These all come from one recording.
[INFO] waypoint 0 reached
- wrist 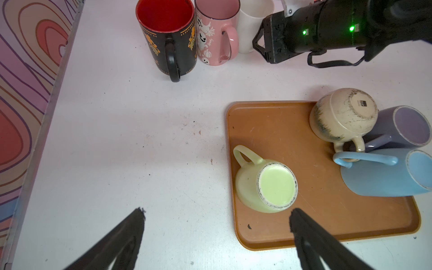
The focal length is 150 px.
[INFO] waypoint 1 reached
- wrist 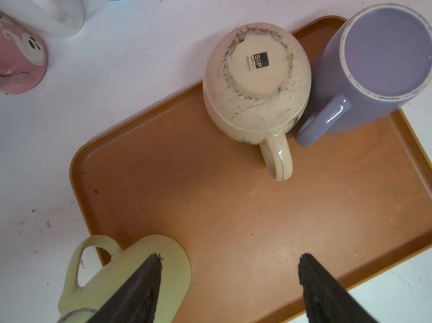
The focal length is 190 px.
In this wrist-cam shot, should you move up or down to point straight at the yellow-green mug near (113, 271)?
down
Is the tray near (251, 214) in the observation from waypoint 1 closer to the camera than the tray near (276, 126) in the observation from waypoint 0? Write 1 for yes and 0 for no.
1
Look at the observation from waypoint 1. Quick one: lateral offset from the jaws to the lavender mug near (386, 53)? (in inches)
right 4.7
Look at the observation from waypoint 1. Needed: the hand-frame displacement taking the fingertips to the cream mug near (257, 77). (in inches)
right 0.8, up 2.8 and forward 3.8
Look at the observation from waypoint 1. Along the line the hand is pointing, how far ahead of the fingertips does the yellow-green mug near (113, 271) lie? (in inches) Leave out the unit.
1.7
